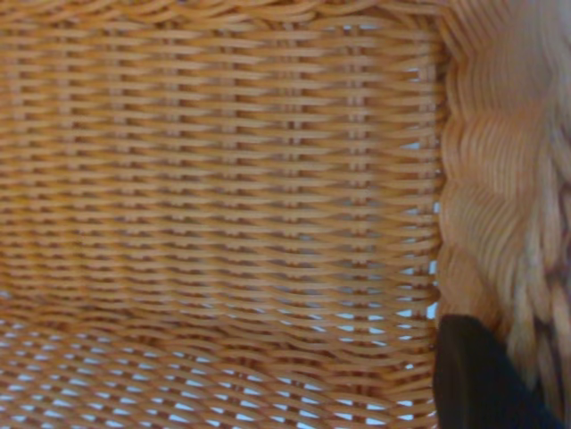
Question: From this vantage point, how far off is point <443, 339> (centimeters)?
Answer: 12.0cm

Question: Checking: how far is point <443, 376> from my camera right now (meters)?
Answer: 0.119m

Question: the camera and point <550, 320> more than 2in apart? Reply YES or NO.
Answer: YES

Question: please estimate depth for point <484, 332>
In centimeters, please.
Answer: 11.3cm

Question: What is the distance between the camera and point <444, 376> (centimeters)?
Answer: 11.7cm

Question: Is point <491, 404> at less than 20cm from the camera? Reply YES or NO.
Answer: YES

